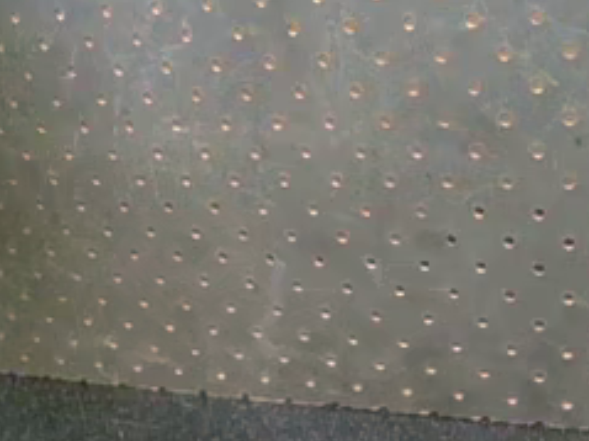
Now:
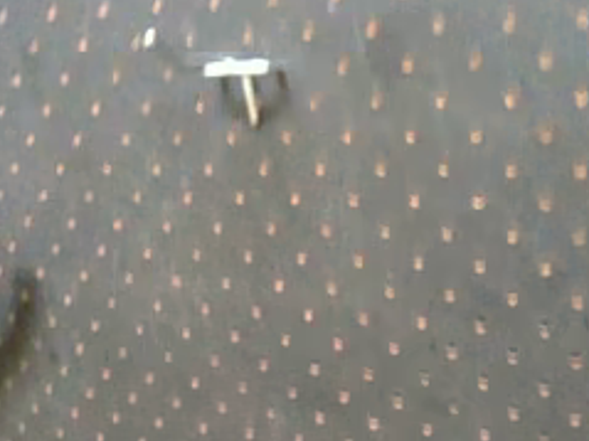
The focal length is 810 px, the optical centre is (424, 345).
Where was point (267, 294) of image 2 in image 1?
[265, 133]
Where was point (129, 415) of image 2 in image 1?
[131, 274]
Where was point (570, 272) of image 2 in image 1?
[562, 87]
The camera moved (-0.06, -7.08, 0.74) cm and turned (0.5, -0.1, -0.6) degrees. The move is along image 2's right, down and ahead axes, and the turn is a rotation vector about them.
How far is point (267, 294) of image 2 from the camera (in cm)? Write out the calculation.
Same point in image 1: (265, 133)
Lens distortion: small
Without the rotation = (265, 133) rotated by (-0.5, 0.1, 0.6) degrees = (269, 139)
Parallax in y = 139 − 294 = -155 px
Pixels from centre = 139 − 345 = -206 px
Depth = (focal length × move down − pixels from centre × move ahead) ÷ parallax = (810 × (-7.08) − (-206) × 0.74) ÷ (-155) = (-5734.8 − (-152.44)) ÷ (-155) = -5582.36 ÷ (-155) = 36.0 cm
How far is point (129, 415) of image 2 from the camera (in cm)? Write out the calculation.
Same point in image 1: (131, 274)
Lens distortion: small
Without the rotation = (131, 274) rotated by (-0.5, 0.1, 0.6) degrees = (134, 278)
Parallax in y = 278 − 415 = -137 px
Pixels from centre = 278 − 345 = -67 px
Depth = (focal length × move down − pixels from centre × move ahead) ÷ parallax = (810 × (-7.08) − (-67) × 0.74) ÷ (-137) = (-5734.8 − (-49.58)) ÷ (-137) = -5685.22 ÷ (-137) = 41.5 cm
